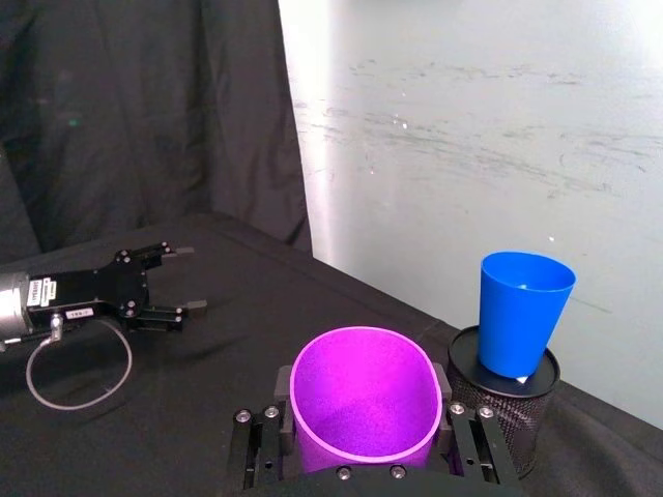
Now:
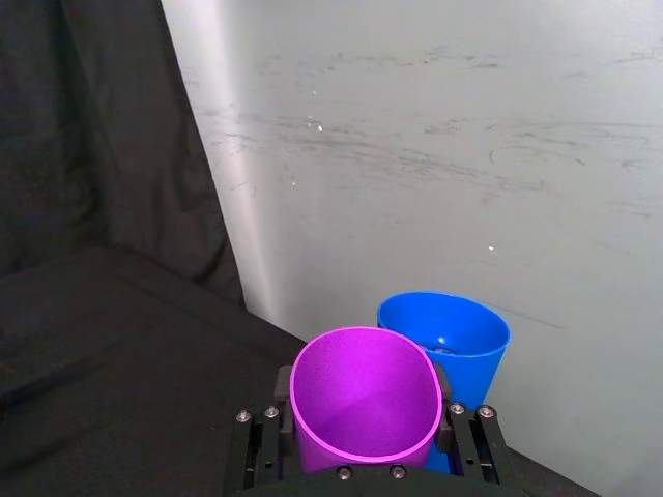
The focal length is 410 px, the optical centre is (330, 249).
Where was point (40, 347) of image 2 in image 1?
[181, 283]
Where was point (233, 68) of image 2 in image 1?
[328, 68]
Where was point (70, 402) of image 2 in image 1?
[217, 321]
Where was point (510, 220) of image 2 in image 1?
[572, 215]
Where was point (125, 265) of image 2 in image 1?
[231, 229]
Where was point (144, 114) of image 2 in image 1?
[252, 102]
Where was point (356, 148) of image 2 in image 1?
[437, 145]
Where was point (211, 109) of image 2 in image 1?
[301, 102]
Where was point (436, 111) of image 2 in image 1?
[516, 118]
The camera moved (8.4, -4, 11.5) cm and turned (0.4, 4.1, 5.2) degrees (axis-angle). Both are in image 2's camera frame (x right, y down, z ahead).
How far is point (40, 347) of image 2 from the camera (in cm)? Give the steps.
Match in image 1: (181, 283)
Lens distortion: small
Corrected for the turn = (181, 283) rotated by (-0.4, -4.1, -5.2) degrees = (151, 302)
Disparity in x = 151 - 40 = 111 px
Pixels from centre = 151 - 330 = -179 px
Depth = (focal length · move right - pixels from centre · move ahead) / disparity = (410 · 8.4 - (-179) · 11.5) / 111 = (3444 - (-2058.5)) / 111 = 5502.5 / 111 = 49.6 cm
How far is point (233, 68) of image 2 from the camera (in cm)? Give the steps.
Match in image 1: (328, 68)
Lens distortion: small
Corrected for the turn = (328, 68) rotated by (-0.4, -4.1, -5.2) degrees = (282, 73)
Disparity in x = 282 - 233 = 49 px
Pixels from centre = 282 - 330 = -48 px
Depth = (focal length · move right - pixels from centre · move ahead) / disparity = (410 · 8.4 - (-48) · 11.5) / 49 = (3444 - (-552)) / 49 = 3996 / 49 = 81.6 cm
